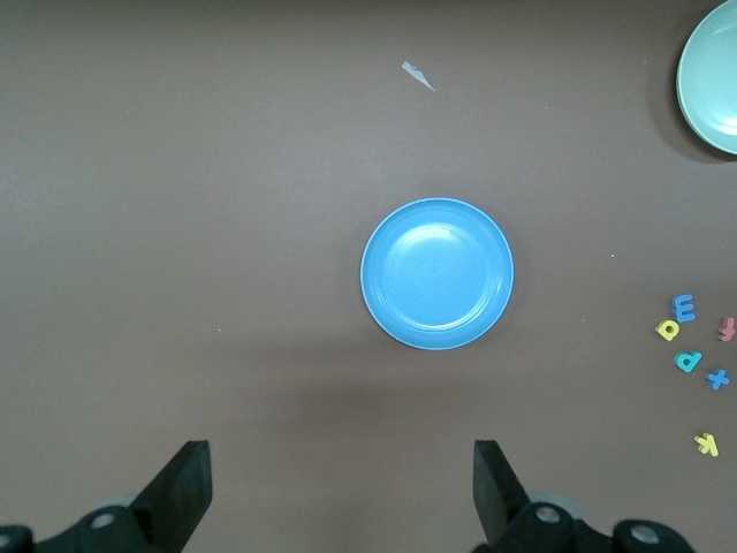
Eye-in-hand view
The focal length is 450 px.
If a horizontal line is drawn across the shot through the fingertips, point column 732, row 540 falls below it.
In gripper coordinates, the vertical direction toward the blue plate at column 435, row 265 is up.
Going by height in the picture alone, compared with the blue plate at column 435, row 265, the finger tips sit lower.
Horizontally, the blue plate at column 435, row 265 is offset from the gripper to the right.
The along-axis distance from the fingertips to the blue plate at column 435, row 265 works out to 43 centimetres.
